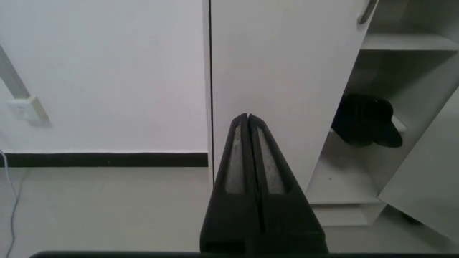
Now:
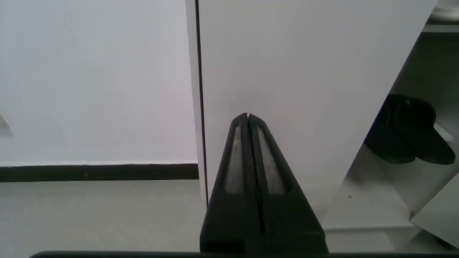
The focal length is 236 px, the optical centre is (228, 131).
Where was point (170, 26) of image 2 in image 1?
[186, 40]
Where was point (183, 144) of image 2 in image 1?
[193, 135]
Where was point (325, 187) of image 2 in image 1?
[306, 164]
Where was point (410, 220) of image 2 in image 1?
[377, 196]
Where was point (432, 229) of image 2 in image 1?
[392, 201]
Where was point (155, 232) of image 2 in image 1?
[169, 208]
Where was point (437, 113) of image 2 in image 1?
[394, 109]
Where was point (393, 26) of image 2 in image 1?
[342, 50]
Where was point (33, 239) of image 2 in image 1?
[69, 212]
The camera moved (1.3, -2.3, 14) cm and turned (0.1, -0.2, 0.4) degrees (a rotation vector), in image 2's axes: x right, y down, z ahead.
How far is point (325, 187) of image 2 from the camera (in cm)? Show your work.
Same point in image 1: (306, 164)
Lens distortion: small
Without the rotation = (306, 164) rotated by (-0.1, 0.2, -0.4) degrees = (307, 164)
Parallax in y = 164 - 187 = -23 px
Pixels from centre = 164 - 131 = 33 px
Depth = (focal length * move down - pixels from centre * move ahead) / parallax = (236 * (-2.3) - 33 * 14) / (-23) = (-542.8 - 462) / (-23) = -1004.8 / (-23) = 43.7 cm
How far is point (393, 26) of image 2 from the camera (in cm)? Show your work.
Same point in image 1: (342, 50)
Lens distortion: small
Without the rotation = (342, 50) rotated by (-0.1, 0.2, -0.4) degrees = (342, 50)
Parallax in x = 342 - 393 = -51 px
Pixels from centre = 342 - 228 = 114 px
Depth = (focal length * move right - pixels from centre * move ahead) / parallax = (236 * 1.3 - 114 * 14) / (-51) = (306.8 - 1596) / (-51) = -1289.2 / (-51) = 25.3 cm
